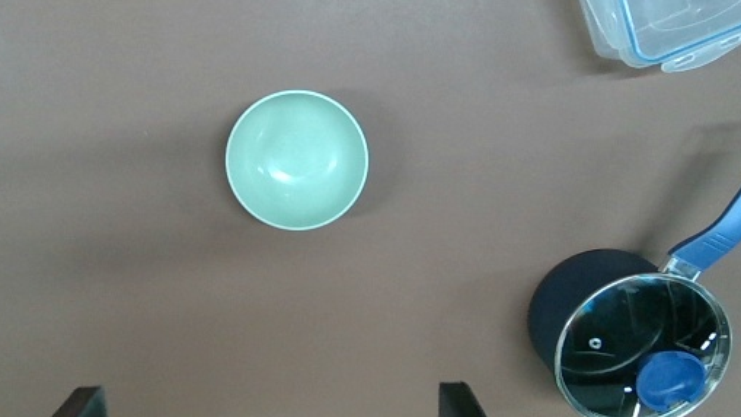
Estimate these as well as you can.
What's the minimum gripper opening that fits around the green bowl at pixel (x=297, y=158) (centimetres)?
13.8 cm
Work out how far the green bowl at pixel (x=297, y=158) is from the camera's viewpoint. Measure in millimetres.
575 mm
